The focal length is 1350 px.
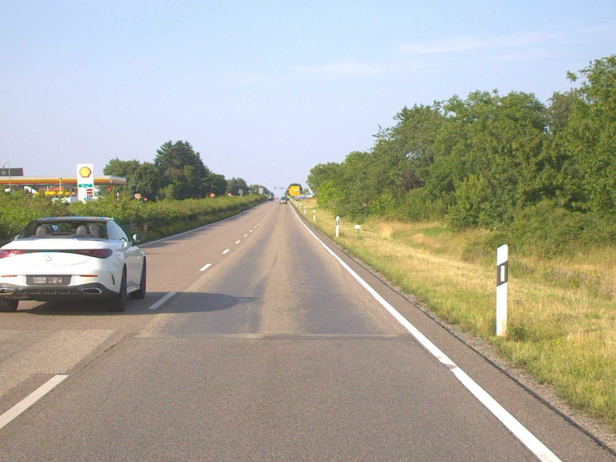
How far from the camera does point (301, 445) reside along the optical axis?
28.4 feet

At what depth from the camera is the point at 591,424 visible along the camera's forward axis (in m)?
9.99

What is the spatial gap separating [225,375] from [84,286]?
5.52 meters

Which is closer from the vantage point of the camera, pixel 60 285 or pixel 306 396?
pixel 306 396

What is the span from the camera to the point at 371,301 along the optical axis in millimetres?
21970

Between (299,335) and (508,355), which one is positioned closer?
(508,355)

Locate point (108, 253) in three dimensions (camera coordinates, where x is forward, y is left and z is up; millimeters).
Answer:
(17880, 2645, -298)

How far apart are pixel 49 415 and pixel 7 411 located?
0.41 meters

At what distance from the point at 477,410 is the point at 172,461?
2965mm

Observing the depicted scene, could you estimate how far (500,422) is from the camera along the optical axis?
32.0 ft

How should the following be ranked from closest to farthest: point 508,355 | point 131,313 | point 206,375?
1. point 206,375
2. point 508,355
3. point 131,313

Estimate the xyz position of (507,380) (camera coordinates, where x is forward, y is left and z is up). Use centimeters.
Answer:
(1210, -179, -133)

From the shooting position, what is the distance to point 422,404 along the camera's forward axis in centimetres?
1052

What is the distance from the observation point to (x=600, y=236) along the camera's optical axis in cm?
5043

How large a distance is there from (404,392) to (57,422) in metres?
3.11

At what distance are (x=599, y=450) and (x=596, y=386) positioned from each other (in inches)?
126

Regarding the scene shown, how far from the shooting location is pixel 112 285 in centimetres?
1768

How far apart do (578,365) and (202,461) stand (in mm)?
6278

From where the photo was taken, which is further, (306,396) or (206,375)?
(206,375)

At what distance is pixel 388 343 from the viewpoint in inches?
599

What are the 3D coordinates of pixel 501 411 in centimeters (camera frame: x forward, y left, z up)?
(1024, -147, -136)

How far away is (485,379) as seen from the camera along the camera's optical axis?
1214 cm

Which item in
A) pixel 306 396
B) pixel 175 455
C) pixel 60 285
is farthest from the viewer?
pixel 60 285
